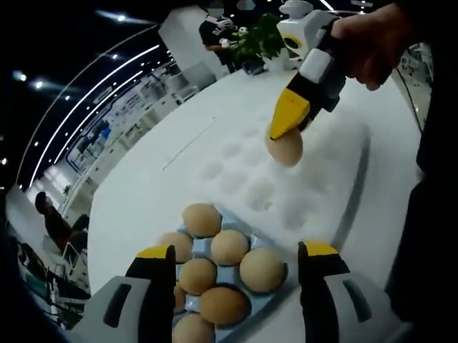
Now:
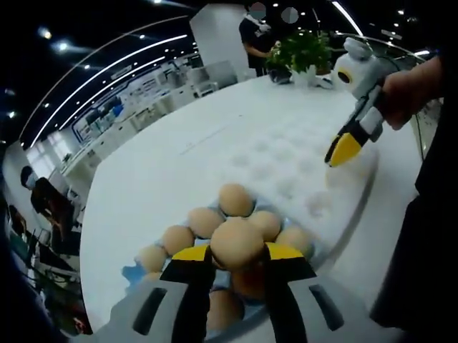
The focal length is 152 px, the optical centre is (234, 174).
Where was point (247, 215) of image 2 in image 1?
[213, 235]
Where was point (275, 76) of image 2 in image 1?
[248, 67]
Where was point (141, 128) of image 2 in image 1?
[130, 147]
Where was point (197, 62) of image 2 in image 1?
[175, 69]
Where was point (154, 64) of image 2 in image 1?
[134, 80]
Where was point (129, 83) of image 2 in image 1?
[113, 103]
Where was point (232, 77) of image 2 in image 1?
[210, 77]
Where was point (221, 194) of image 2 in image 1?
[184, 217]
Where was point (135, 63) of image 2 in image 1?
[115, 83]
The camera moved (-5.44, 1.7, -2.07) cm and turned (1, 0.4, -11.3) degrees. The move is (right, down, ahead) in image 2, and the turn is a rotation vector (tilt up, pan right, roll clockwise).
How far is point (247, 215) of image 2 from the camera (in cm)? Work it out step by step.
In image 1: (213, 235)
Lens distortion: small
Corrected for the turn = (213, 235) rotated by (-1, -0.4, 11.3) degrees = (200, 233)
Parallax in x = 200 − 247 = -47 px
Pixels from centre = 200 − 234 = -34 px
Depth = (focal length × move right − pixels from centre × move ahead) ÷ parallax = (152 × (-5.44) − (-34) × (-2.07)) ÷ (-47) = (-826.88 − 70.38) ÷ (-47) = -897.26 ÷ (-47) = 19.1 cm
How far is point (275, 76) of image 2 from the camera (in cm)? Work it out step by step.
In image 1: (248, 67)
Lens distortion: too large to triangulate
Depth by eye ≈ 78.2 cm
